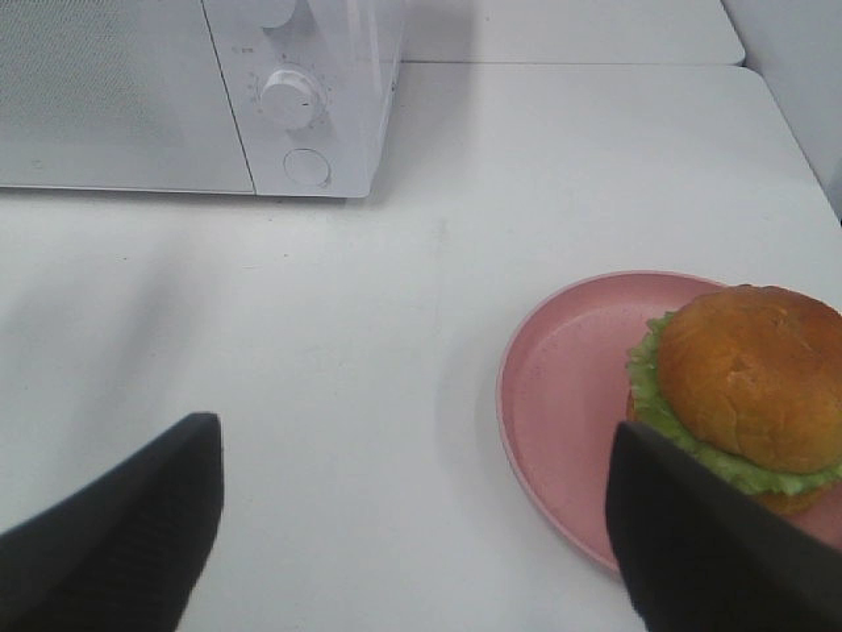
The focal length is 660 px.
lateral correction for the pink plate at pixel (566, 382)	right
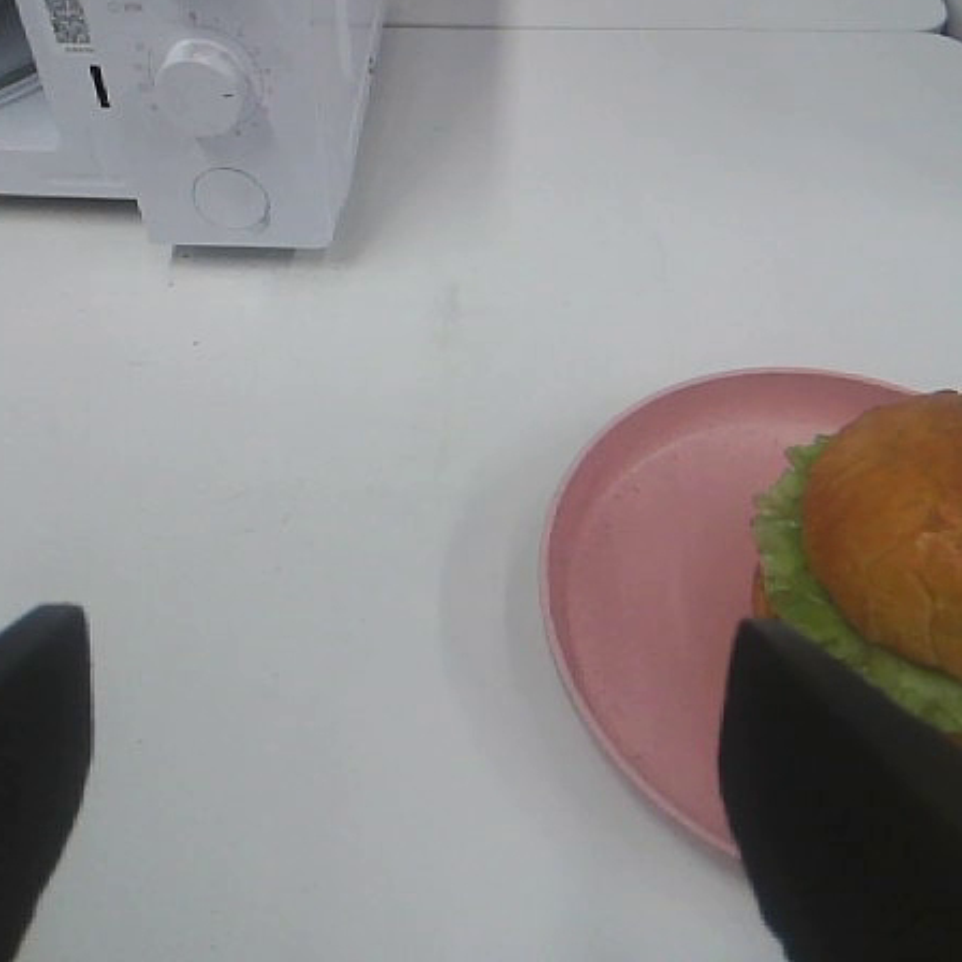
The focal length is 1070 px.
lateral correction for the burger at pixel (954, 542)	right
